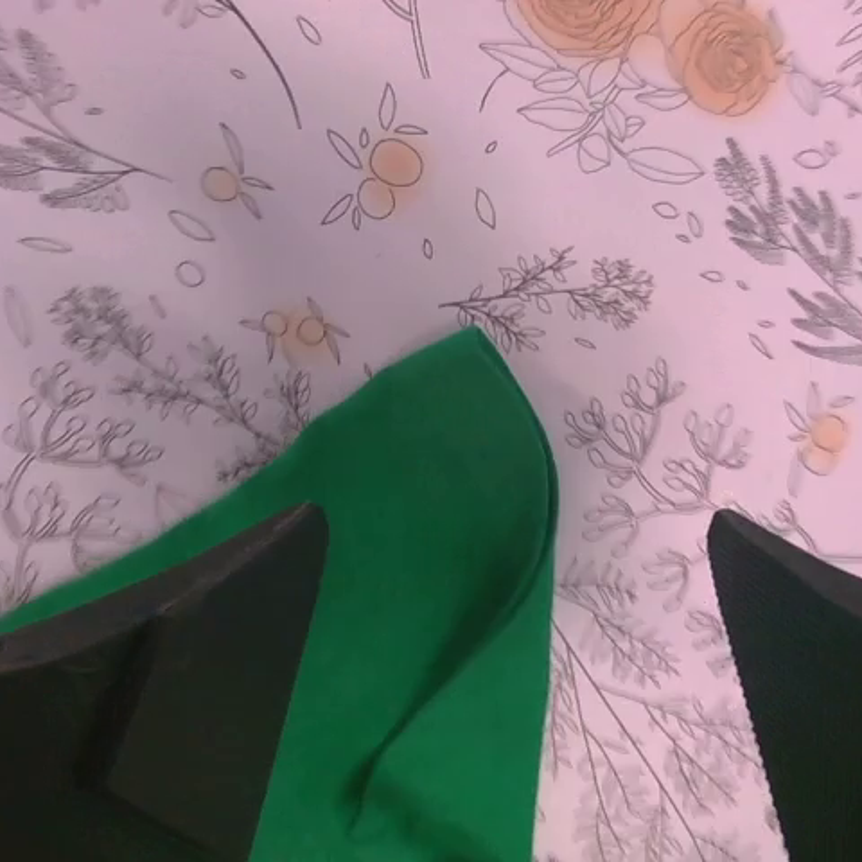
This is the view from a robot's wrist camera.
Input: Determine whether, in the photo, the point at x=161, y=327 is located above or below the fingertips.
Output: Above.
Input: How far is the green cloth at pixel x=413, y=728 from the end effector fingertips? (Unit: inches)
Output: Around 3.3 inches.
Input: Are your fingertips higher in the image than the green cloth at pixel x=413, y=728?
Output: Yes.
